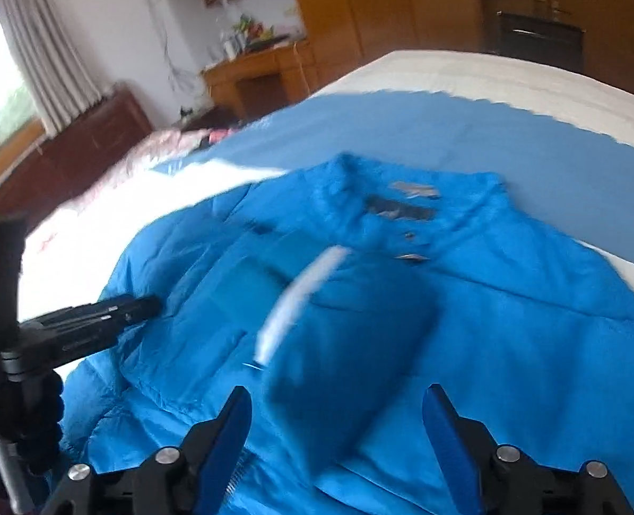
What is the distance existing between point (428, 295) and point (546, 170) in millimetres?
242

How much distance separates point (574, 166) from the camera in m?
0.290

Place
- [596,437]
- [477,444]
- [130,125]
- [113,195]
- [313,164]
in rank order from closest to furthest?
[477,444] → [596,437] → [313,164] → [113,195] → [130,125]

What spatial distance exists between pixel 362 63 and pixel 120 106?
161.4 cm

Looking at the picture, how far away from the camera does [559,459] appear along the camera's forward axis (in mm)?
110

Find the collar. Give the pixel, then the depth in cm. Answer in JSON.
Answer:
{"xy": [406, 199], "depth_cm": 28.6}

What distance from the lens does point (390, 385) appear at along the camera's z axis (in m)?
0.166

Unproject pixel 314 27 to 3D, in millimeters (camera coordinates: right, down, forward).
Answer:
(-44, -1450, 1696)

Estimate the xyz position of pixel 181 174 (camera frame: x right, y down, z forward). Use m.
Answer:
(-0.221, -0.141, 0.498)

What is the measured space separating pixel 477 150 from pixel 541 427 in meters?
0.313

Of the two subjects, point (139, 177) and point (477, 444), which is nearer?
point (477, 444)

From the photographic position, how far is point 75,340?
0.168 m

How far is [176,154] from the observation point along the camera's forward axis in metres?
1.560

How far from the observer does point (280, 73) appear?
2.075 metres

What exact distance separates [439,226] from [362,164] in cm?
11.9

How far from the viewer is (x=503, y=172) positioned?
304mm

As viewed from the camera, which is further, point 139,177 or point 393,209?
point 139,177

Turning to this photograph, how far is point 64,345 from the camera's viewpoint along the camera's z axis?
0.540ft
